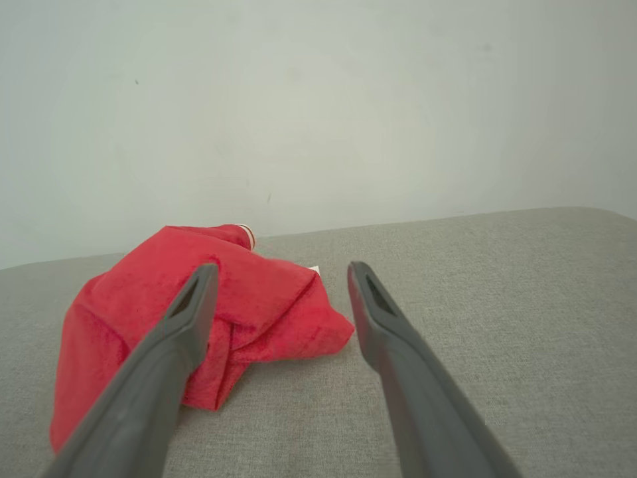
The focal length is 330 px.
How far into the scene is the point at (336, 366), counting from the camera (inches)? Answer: 9.5 in or so.
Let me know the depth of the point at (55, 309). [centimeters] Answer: It's about 35.1 cm away.
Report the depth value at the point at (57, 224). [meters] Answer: 0.684 m.
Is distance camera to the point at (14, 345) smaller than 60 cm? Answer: yep
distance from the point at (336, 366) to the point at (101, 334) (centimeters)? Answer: I'd say 16.3 cm.
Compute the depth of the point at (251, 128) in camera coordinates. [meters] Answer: Around 0.587 m.
